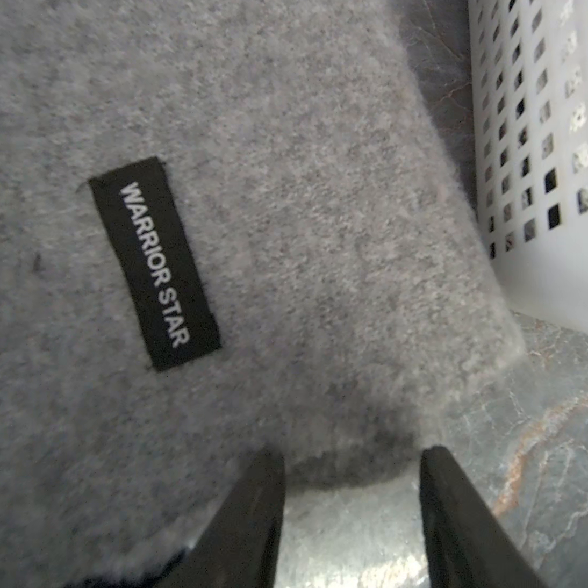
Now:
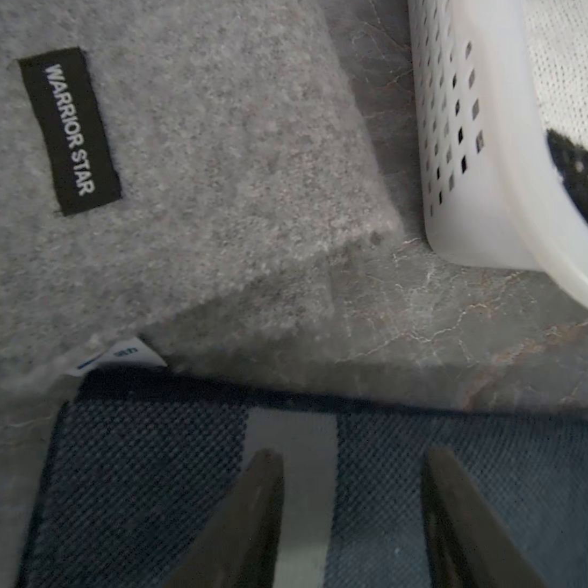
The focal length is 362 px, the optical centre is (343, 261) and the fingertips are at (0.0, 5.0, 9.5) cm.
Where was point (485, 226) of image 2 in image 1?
[579, 295]
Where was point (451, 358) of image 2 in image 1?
[501, 412]
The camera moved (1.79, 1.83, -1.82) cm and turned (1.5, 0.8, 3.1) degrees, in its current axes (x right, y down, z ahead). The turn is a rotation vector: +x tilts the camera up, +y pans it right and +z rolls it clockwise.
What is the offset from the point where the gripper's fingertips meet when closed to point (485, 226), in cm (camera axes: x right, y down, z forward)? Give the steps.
In image 1: (579, 295)
Lens distortion: small
Without the rotation = (579, 295) rotated by (-1.5, -0.8, -3.1) degrees = (574, 292)
Parallax in x = 574 - 485 = 89 px
Pixels from centre = 574 - 343 = 231 px
Depth = (focal length * move right - pixels from centre * move ahead) / parallax = (362 * 1.79 - 231 * (-1.82)) / 89 = (647.98 - (-420.42)) / 89 = 1068.4 / 89 = 12.0 cm
Right of the camera = (x - centre x) * depth / focal length = (485 - 343) * 12.0 / 362 = 4.7 cm
Down from the camera = (y - centre y) * depth / focal length = (226 - 261) * 12.0 / 362 = -1.2 cm
Offset = (right, down, depth) - fingertips = (4.7, -1.2, 12.0) - (0.0, 5.0, 9.5) = (4.7, -6.2, 2.5) cm
Would closing now pinch that exact spot? no
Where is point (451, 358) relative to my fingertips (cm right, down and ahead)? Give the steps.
In image 1: (501, 412)
Lens distortion: small
Without the rotation = (501, 412) rotated by (-1.5, -0.8, -3.1) degrees = (505, 414)
Parallax in y = 414 - 358 = 56 px
Pixels from centre = 414 - 261 = 153 px
Depth = (focal length * move down - pixels from centre * move ahead) / parallax = (362 * 1.83 - 153 * (-1.82)) / 56 = (662.46 - (-278.46)) / 56 = 940.92 / 56 = 16.8 cm
Right of the camera ~ 5.0 cm
Down from the camera ~ 4.2 cm
Offset = (right, down, depth) - fingertips = (5.0, 4.2, 16.8) - (0.0, 5.0, 9.5) = (5.0, -0.8, 7.3) cm
Would closing now pinch that exact spot? no
